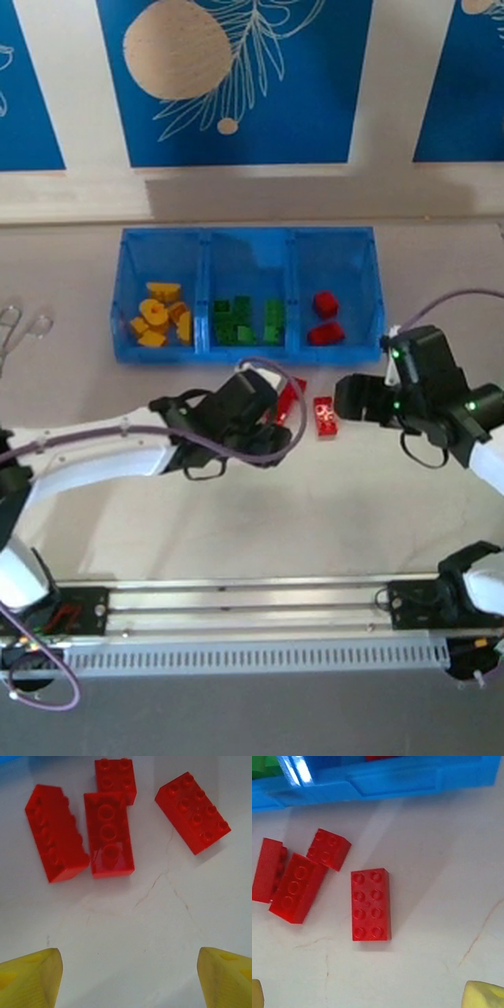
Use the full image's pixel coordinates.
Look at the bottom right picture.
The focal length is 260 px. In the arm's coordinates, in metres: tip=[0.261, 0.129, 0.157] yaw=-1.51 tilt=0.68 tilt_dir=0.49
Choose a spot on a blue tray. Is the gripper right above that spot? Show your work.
Blue tray: pixel (414, 777)
Spot straight below the gripper: (415, 960)
Error right in the picture ≈ 0.010 m
Error up in the picture ≈ 0.143 m
Picture right, in the arm's axes = (cos(yaw), sin(yaw)) = (cos(-1.51), sin(-1.51)) = (0.061, -0.998)
Picture up, in the arm's axes = (-sin(yaw), cos(yaw)) = (0.998, 0.061)
Move = error right × picture right + error up × picture up = 0.010 × (0.061, -0.998) + 0.143 × (0.998, 0.061) = (0.143, -0.001) m
Goal = tip + move = (0.261, 0.129) + (0.143, -0.001) = (0.404, 0.128) m
Distance to move = √(0.143² + (-0.001)²) = 0.143 m
Lined up (within 0.02 m)? 0.143 ≥ 0.02, so no
